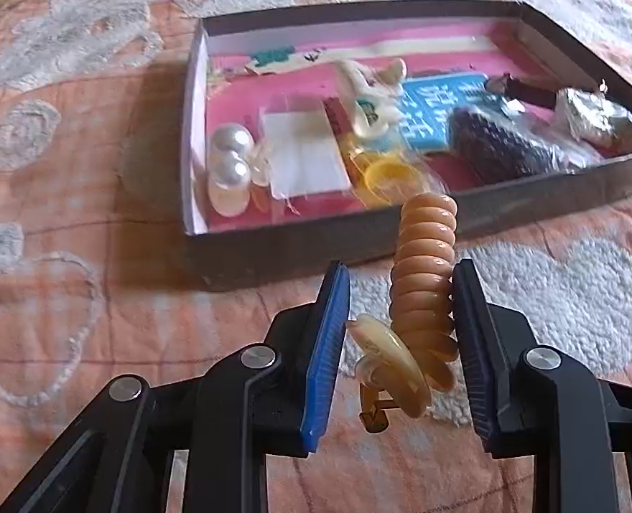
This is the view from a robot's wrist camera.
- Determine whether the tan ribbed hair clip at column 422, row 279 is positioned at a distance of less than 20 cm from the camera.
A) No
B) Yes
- B
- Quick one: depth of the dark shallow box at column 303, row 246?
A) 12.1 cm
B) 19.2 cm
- B
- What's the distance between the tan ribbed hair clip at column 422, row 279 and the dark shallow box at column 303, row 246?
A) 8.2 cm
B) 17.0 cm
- A
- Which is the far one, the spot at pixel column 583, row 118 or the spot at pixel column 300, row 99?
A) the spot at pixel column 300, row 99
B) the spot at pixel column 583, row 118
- A
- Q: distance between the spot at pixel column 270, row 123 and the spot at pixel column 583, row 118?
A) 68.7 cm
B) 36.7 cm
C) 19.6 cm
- C
